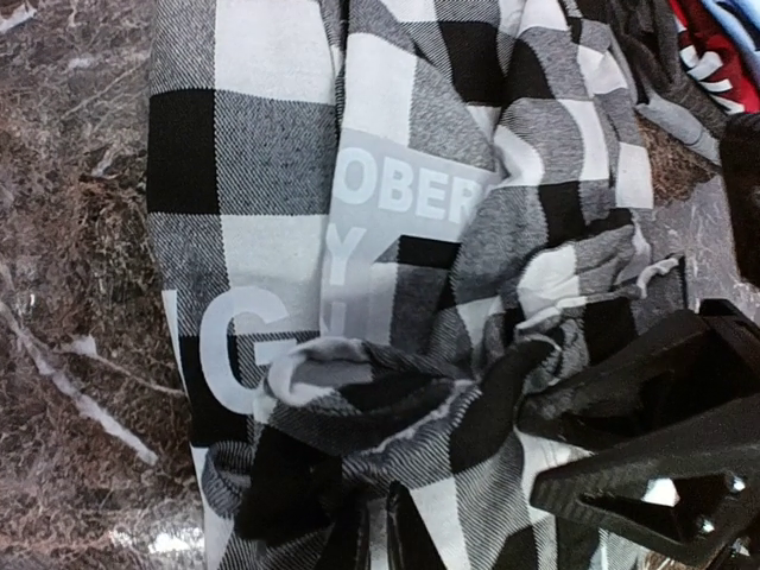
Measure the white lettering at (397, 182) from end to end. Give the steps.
Real size ≈ 1.6 cm
Endpoints: (394, 211), (400, 160)
Size in the image = √((400 - 394)² + (211 - 160)²) = 51 px
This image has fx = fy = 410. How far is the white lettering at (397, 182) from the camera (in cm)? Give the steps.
Depth = focal length × real size / size in the image = 410 × 1.6 / 51 = 12.9 cm
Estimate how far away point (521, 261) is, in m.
0.13
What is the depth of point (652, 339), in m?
0.12
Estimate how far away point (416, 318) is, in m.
0.13
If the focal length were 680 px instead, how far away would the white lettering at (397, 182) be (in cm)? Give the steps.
Depth = focal length × real size / size in the image = 680 × 1.6 / 51 = 21.3 cm
